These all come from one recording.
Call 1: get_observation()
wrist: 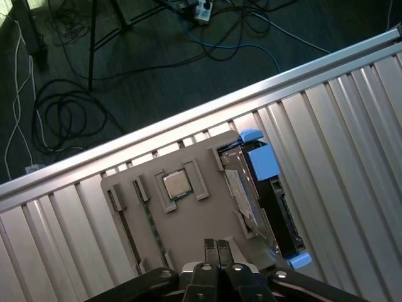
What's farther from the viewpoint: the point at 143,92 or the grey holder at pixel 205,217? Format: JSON {"answer": "point at 143,92"}
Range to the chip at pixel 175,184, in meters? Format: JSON {"answer_m": 0.34}
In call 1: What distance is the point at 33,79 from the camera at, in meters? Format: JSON {"answer_m": 1.20}
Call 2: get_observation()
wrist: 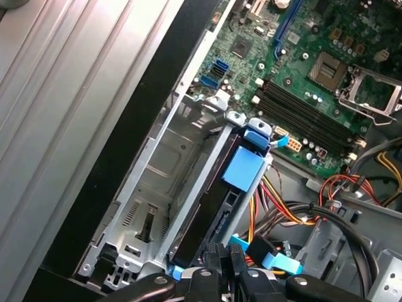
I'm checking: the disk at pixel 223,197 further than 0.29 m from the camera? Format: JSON {"answer": false}
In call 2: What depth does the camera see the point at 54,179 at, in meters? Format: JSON {"answer_m": 0.33}
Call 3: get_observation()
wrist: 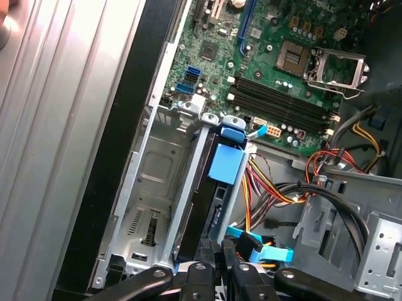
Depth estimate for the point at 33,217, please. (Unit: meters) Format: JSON {"answer_m": 0.32}
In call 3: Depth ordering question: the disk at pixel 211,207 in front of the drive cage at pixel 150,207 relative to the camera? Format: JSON {"answer": true}
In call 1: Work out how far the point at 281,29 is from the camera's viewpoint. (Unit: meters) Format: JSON {"answer_m": 1.26}
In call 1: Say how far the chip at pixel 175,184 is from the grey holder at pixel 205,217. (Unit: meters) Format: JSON {"answer_m": 0.06}
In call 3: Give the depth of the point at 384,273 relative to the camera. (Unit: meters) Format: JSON {"answer_m": 0.20}
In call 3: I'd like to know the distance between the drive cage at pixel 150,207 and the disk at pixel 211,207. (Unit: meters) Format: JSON {"answer_m": 0.16}
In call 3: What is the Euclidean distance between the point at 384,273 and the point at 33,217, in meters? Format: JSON {"answer_m": 0.38}
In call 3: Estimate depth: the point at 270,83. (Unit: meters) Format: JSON {"answer_m": 0.33}
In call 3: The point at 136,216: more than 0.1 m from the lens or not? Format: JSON {"answer": true}
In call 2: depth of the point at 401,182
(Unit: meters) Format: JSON {"answer_m": 0.30}
